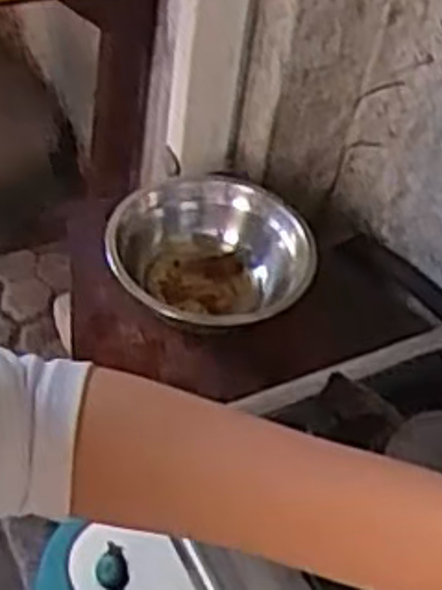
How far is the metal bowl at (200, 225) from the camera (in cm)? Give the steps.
Edge pixels: (104, 251), (317, 251)
True size ~ 20.2 cm
Size in the image = 317 - 104 = 213 px
Focal length ~ 1050 px
Depth = focal length * true size / size in the image = 1050 * 20.2 / 213 = 99.6 cm
